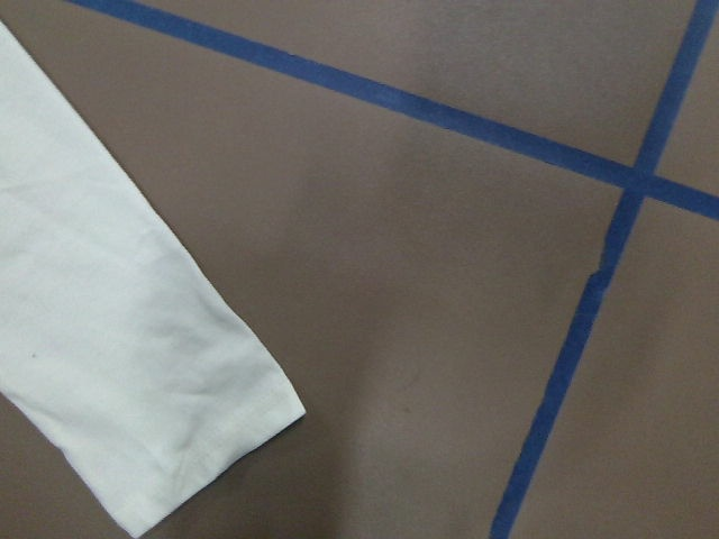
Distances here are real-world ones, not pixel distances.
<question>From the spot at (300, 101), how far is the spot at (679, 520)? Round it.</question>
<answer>27 cm</answer>
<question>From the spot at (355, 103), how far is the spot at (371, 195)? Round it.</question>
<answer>4 cm</answer>
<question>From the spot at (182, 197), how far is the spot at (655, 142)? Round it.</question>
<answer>22 cm</answer>
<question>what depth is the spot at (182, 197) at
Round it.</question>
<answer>26 cm</answer>
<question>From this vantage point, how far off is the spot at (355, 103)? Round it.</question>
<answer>24 cm</answer>
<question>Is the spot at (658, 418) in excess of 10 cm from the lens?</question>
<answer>yes</answer>
